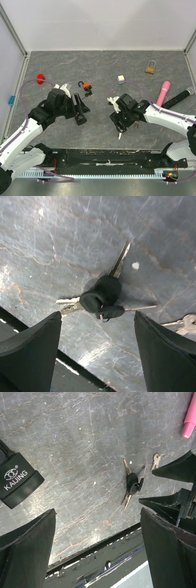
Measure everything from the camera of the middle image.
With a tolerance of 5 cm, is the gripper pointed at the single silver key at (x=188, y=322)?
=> no
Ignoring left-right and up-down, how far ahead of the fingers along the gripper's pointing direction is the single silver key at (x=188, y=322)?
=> roughly 1.4 cm
